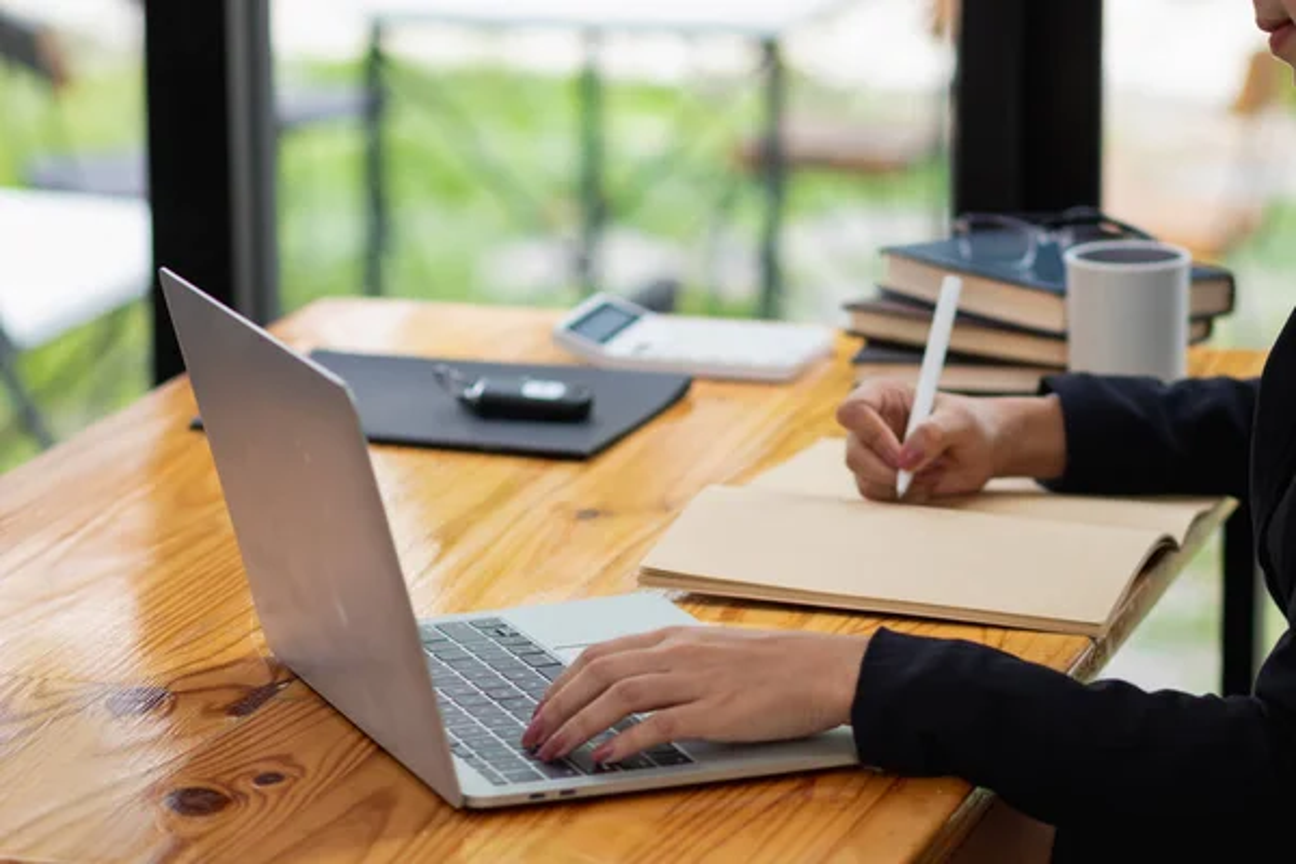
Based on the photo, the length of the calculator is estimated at twenty centimetres.
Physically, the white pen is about fourteen centimetres in length.
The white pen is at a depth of two hundred eighteen centimetres.
